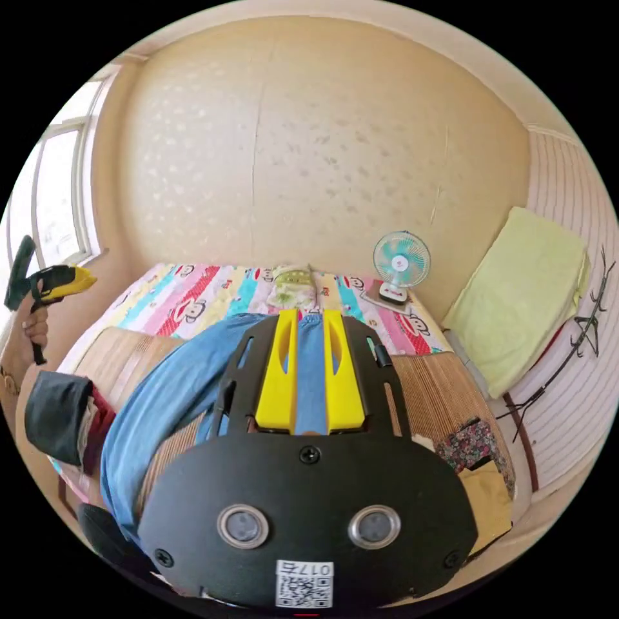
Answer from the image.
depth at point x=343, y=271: 1305 mm
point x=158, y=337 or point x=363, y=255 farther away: point x=363, y=255
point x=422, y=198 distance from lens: 940 mm
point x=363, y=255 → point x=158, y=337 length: 1327 mm
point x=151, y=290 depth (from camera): 898 mm
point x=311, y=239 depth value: 1168 mm
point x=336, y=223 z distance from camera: 1098 mm
